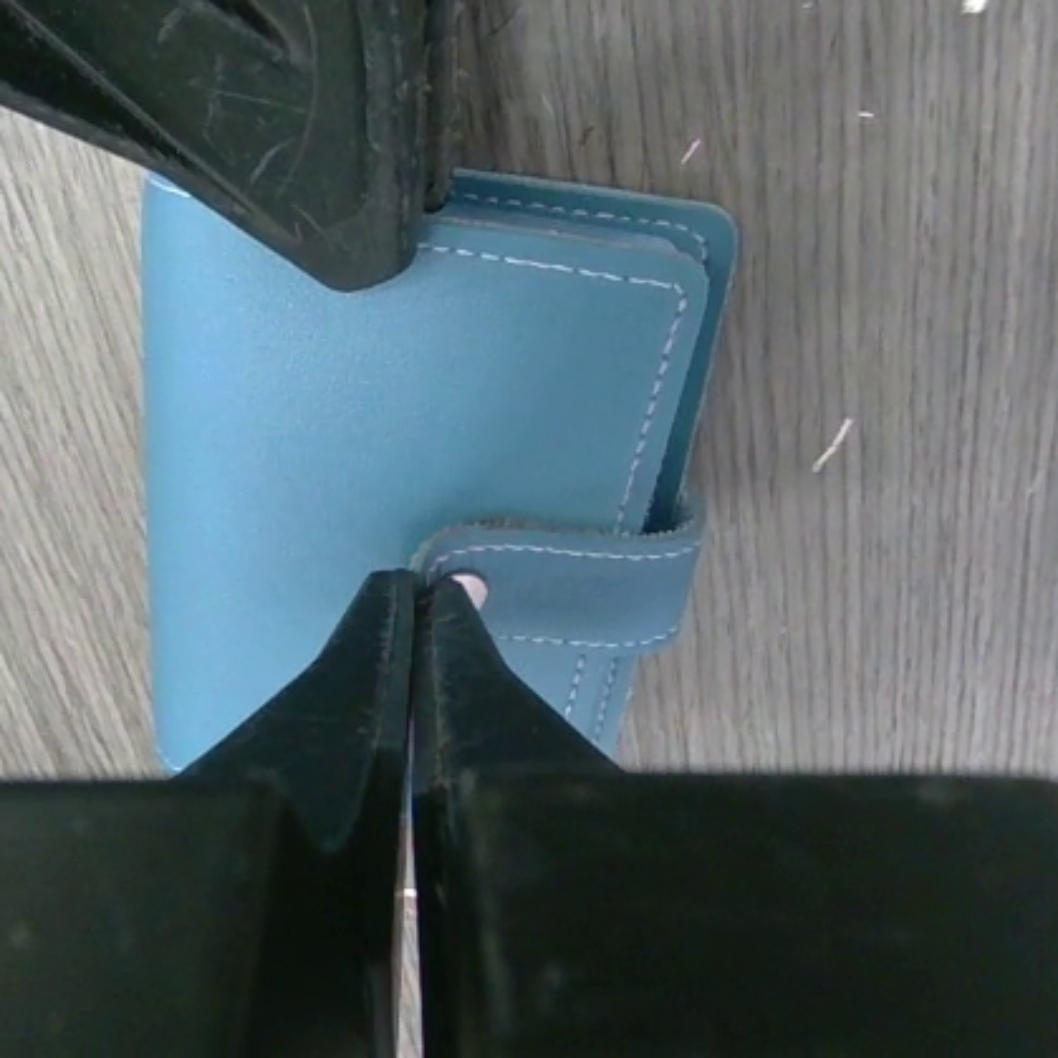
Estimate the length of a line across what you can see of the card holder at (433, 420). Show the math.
Actual size ≈ 7.6 cm
Opposite edges: (146, 475), (686, 461)
Size in pixels = √((686 − 146)² + (475 − 461)²) = 540 px
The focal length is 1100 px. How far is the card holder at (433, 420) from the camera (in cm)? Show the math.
Depth = focal length × actual size / size in pixels = 1100 × 7.6 / 540 = 15.5 cm
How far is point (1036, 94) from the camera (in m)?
0.13
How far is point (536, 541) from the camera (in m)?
0.15
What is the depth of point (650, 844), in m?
0.03
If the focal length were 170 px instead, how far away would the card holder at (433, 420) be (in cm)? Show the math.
Depth = focal length × actual size / size in pixels = 170 × 7.6 / 540 = 2.4 cm
